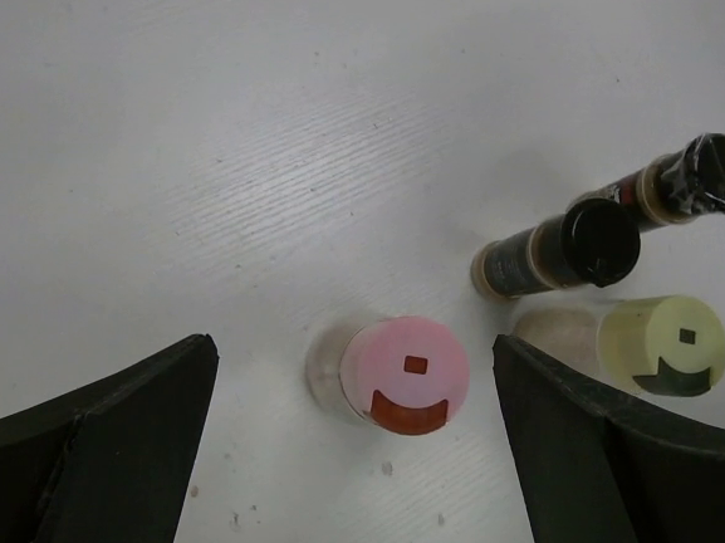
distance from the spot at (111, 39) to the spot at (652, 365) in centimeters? ~33.4 cm.
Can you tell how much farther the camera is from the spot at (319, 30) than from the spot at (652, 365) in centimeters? ~10.6 cm.
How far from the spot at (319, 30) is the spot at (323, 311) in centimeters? ~17.9 cm.
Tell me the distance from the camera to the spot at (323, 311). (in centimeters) ~29.1 cm.
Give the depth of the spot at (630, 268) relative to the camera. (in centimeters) ~22.1 cm.
